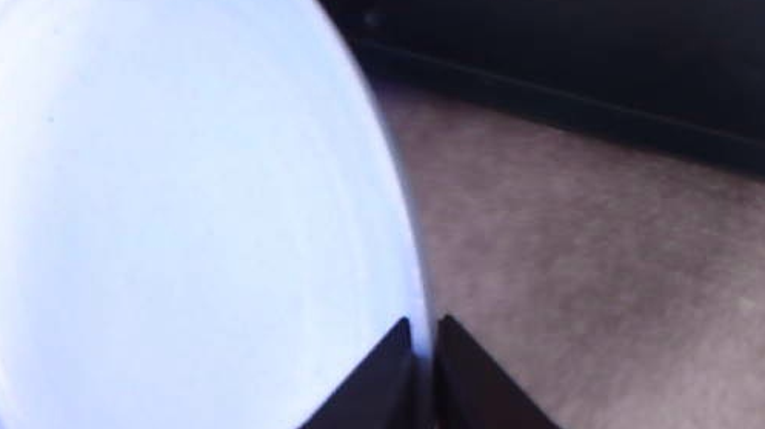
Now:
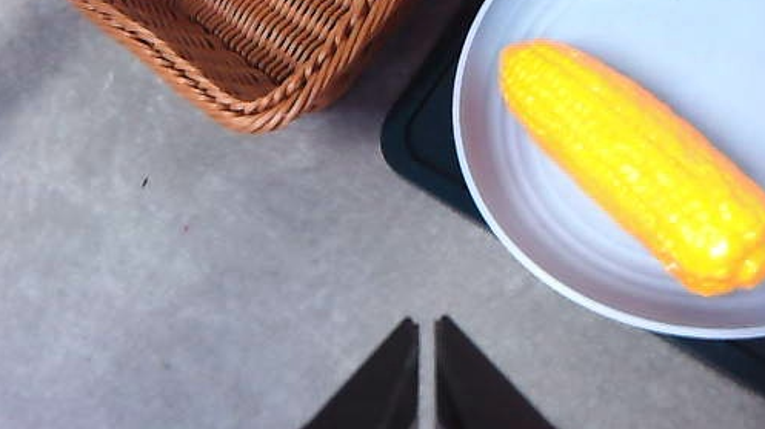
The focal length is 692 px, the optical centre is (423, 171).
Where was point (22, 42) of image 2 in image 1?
out of view
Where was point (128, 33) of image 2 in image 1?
out of view
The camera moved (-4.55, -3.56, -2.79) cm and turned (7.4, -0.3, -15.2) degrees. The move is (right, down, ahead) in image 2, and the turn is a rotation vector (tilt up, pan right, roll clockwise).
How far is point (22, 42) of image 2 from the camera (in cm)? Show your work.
In image 1: out of view, so can't triangulate
Depth ~ 45.8 cm
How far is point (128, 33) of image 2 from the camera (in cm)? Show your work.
In image 1: out of view, so can't triangulate
Depth ~ 33.5 cm
